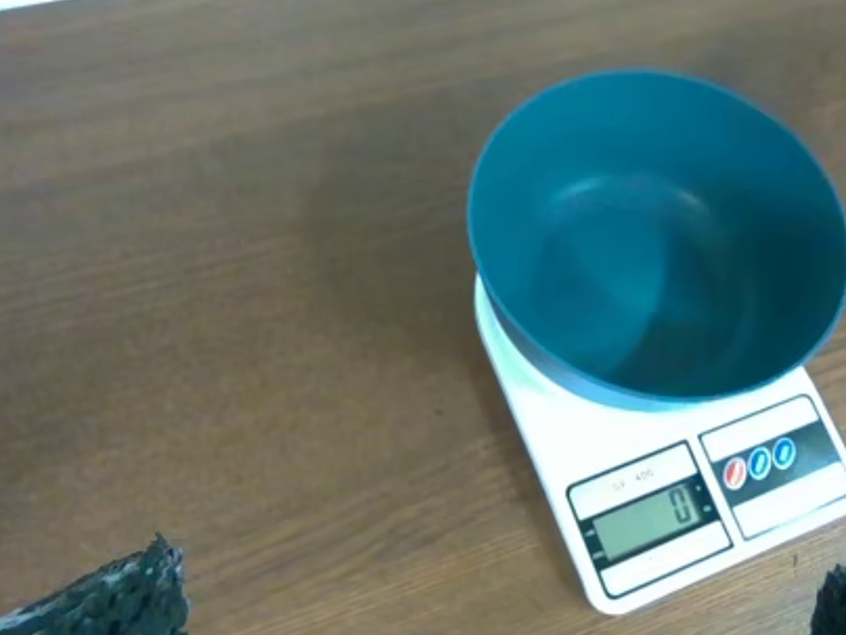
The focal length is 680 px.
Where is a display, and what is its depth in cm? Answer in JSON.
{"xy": [660, 514], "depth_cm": 32.7}
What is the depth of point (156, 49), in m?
0.445
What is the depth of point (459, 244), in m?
0.402
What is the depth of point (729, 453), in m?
0.341
